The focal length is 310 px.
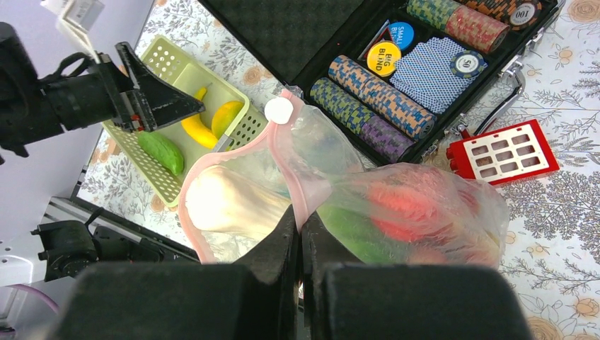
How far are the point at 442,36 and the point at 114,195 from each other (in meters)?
0.684

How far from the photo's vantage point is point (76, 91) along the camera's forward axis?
338 millimetres

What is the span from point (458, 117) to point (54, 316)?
0.839 metres

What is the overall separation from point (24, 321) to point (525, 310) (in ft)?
3.055

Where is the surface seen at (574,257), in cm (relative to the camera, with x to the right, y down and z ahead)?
(29.8, 9.2, 33.3)

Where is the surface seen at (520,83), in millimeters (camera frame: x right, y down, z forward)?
(274, -113, 381)

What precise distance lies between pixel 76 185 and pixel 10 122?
483 mm

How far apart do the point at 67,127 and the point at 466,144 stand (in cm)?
47.1

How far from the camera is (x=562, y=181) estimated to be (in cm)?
35.3

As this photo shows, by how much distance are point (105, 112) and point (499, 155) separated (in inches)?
18.43

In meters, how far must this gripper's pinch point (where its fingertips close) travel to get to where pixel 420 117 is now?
0.295

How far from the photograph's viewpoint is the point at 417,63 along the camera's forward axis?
0.426 metres

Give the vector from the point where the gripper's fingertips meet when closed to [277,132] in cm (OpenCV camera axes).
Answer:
(-1.4, -4.2, 3.0)

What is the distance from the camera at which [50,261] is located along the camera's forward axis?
0.447m

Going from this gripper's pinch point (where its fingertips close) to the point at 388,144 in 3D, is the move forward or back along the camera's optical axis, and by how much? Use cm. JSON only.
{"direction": "forward", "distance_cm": 24.6}

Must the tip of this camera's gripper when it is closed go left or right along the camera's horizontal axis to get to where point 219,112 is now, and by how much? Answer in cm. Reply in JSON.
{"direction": "left", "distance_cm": 13.2}

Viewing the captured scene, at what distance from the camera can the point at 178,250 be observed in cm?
54.8

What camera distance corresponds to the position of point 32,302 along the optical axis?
0.667m

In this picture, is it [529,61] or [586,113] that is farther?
[529,61]

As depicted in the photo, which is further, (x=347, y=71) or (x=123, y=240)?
(x=123, y=240)

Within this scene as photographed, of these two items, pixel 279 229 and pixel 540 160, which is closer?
pixel 279 229

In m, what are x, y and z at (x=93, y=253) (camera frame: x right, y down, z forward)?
(-0.342, 0.131, 0.495)

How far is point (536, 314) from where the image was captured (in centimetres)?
33.3

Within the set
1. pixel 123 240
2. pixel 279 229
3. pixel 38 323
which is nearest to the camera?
pixel 279 229

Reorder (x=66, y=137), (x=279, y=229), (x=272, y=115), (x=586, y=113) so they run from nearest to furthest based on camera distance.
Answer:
(x=279, y=229) < (x=272, y=115) < (x=586, y=113) < (x=66, y=137)

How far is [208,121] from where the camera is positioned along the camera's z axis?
1.923 feet

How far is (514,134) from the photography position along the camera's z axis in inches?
13.95
